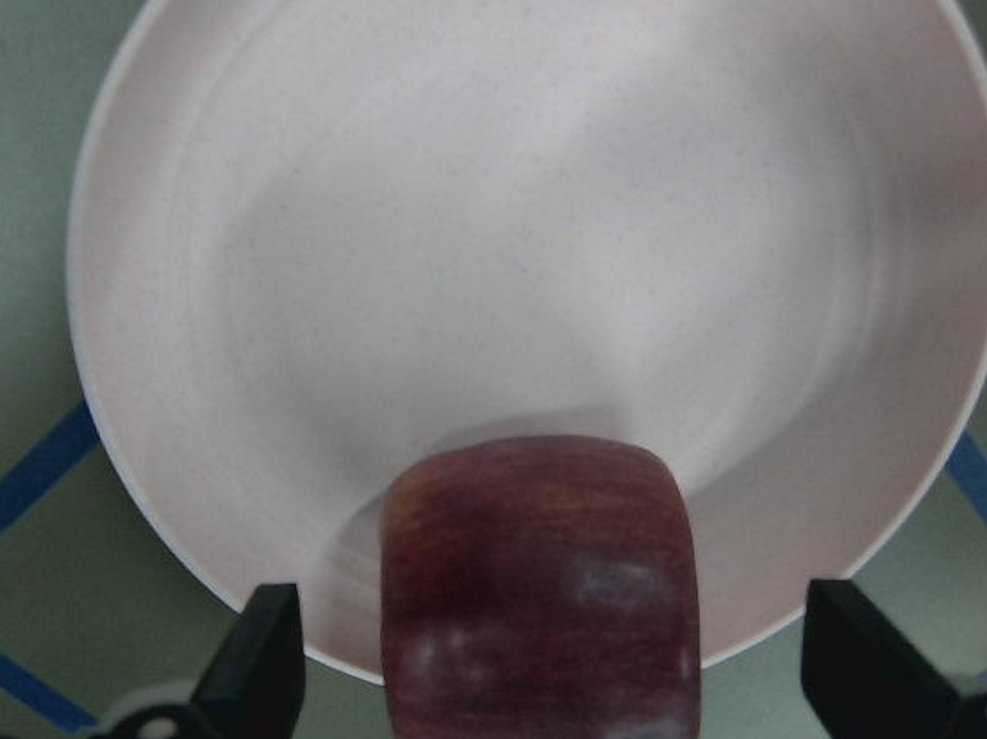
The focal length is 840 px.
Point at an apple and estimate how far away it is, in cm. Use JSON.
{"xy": [538, 632], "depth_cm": 15.1}
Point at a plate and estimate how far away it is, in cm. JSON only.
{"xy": [529, 249], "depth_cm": 19.5}
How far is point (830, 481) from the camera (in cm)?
20.7
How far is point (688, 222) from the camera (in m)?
0.195
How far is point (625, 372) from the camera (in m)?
0.208
